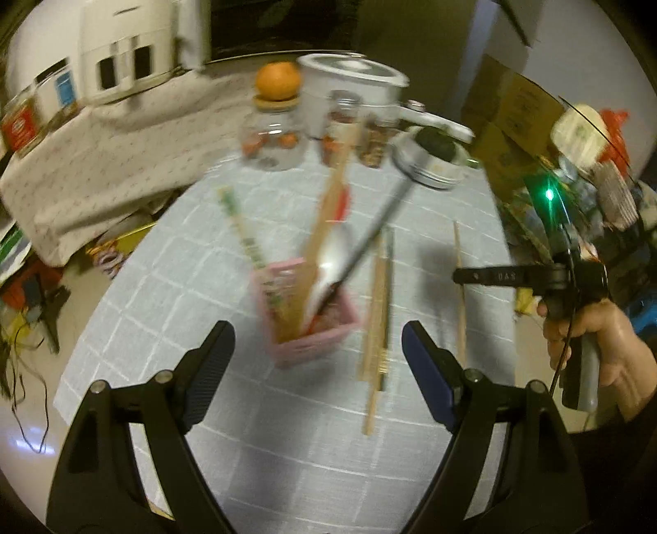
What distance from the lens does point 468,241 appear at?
40.3 cm

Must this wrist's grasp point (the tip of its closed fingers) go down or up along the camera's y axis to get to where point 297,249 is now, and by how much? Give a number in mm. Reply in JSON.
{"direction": "up", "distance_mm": 48}

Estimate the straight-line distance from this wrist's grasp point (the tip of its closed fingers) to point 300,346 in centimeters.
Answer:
6.2

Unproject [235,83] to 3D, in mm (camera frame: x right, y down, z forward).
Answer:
(-198, -424, 479)

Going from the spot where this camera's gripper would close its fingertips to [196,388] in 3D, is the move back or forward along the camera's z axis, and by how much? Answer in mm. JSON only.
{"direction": "back", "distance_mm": 59}

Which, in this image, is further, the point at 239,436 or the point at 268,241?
the point at 268,241

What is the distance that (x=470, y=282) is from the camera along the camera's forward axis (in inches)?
9.33

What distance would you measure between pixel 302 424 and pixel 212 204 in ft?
1.11

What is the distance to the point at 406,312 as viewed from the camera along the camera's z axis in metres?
0.31

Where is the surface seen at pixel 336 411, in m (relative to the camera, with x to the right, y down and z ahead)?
(0.020, 0.163, 0.233)

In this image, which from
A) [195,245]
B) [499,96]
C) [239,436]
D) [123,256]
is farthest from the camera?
[499,96]

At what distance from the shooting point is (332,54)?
0.47 meters

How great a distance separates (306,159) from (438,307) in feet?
1.17

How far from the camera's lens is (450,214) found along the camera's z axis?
43.7cm

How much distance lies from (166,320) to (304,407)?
190mm

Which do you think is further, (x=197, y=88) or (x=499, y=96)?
(x=499, y=96)

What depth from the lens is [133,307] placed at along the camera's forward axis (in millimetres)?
261

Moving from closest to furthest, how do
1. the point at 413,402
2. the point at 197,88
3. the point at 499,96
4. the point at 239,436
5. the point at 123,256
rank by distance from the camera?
the point at 239,436
the point at 413,402
the point at 197,88
the point at 123,256
the point at 499,96

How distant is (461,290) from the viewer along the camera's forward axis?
0.29 meters

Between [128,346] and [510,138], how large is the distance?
4.523ft

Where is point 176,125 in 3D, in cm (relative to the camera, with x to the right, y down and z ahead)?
(-33.3, -31.4, 46.7)

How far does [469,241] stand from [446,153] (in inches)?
6.95

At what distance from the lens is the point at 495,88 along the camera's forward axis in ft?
2.05

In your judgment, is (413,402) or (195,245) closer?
(413,402)

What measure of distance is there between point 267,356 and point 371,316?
5.24 inches

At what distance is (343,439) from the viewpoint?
21.6cm

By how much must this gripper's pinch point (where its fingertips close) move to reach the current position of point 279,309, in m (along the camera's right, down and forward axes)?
(-0.035, 0.011, 0.097)
